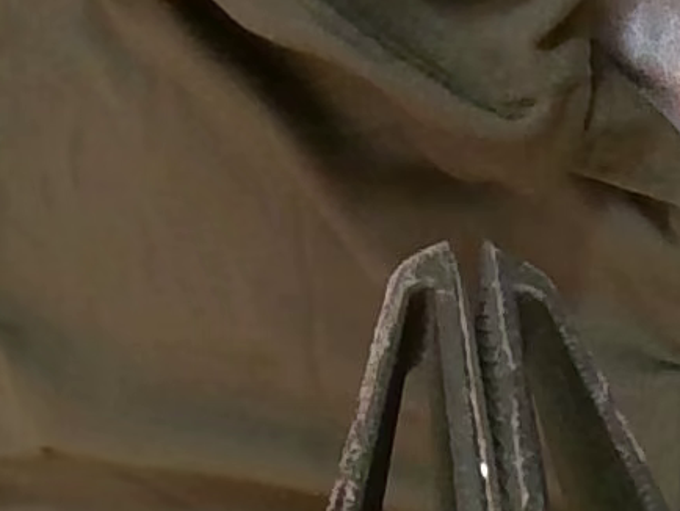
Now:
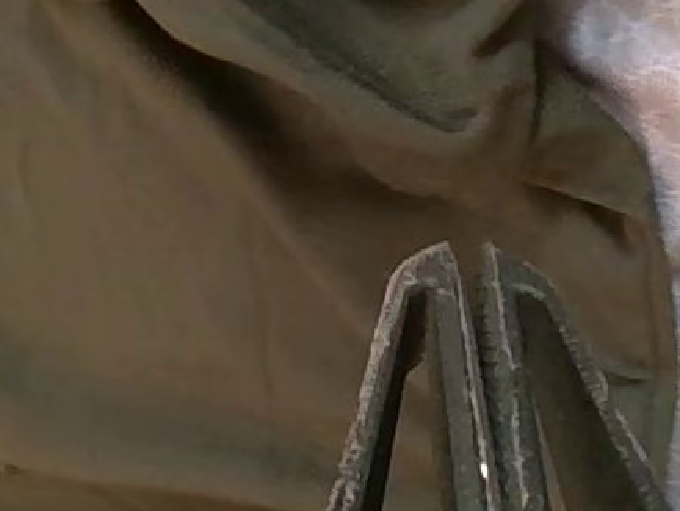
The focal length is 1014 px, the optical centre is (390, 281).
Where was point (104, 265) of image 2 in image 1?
[151, 253]
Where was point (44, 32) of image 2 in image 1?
[102, 26]
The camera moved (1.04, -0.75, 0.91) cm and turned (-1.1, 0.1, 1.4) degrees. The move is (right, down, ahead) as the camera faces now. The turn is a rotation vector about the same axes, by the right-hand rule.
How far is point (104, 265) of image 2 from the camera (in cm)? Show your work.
Same point in image 1: (151, 253)
Lens distortion: small
Corrected for the turn = (151, 253) rotated by (1.1, -0.1, -1.4) degrees = (148, 239)
Parallax in x = 148 - 104 = 44 px
Pixels from centre = 148 - 390 = -242 px
Depth = (focal length × move right - pixels from centre × move ahead) / parallax = (1014 × 1.04 - (-242) × 0.91) / 44 = (1054.56 - (-220.22)) / 44 = 1274.78 / 44 = 29.0 cm
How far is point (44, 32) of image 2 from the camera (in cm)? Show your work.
Same point in image 1: (102, 26)
Lens distortion: small
Corrected for the turn = (102, 26) rotated by (1.1, -0.1, -1.4) degrees = (92, 12)
Parallax in x = 92 - 44 = 48 px
Pixels from centre = 92 - 390 = -298 px
Depth = (focal length × move right - pixels from centre × move ahead) / parallax = (1014 × 1.04 - (-298) × 0.91) / 48 = (1054.56 - (-271.18)) / 48 = 1325.74 / 48 = 27.6 cm
